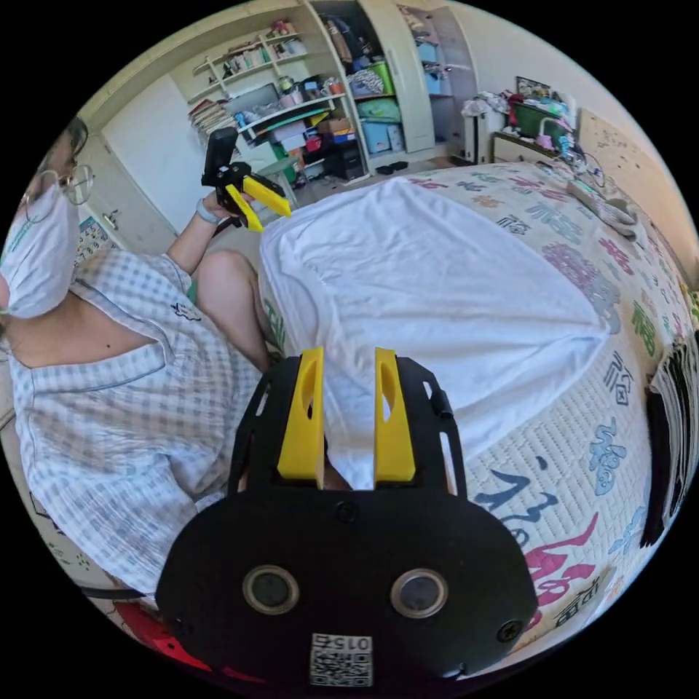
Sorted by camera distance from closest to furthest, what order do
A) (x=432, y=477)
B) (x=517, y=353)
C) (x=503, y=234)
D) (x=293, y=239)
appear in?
(x=432, y=477), (x=517, y=353), (x=503, y=234), (x=293, y=239)

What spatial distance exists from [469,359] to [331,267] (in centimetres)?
22.0

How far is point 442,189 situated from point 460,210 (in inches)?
4.35

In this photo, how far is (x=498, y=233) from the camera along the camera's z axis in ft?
0.815

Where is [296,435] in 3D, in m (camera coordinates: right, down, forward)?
(-0.019, 0.029, 0.070)

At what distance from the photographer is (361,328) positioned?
8.93 inches

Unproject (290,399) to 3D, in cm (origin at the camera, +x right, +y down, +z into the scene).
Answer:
(-2.5, 1.9, 8.3)

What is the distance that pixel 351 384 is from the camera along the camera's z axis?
0.655ft

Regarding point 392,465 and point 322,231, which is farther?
point 322,231

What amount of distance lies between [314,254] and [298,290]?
76 mm

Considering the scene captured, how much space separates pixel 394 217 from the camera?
32.4 cm

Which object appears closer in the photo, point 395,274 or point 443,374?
point 443,374

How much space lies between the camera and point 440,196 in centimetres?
33.3

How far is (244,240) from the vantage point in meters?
1.428

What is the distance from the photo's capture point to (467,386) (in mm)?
177

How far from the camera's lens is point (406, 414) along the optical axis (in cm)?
7.7

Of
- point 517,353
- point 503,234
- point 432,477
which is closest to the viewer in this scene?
point 432,477

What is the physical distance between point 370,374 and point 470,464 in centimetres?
12.8

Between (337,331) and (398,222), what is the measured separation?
24.6 centimetres

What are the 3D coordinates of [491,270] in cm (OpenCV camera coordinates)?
(19.4, -11.6, 22.7)

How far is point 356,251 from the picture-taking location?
29.0cm

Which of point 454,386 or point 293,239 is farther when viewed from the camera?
point 293,239

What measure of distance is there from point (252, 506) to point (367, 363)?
172 mm
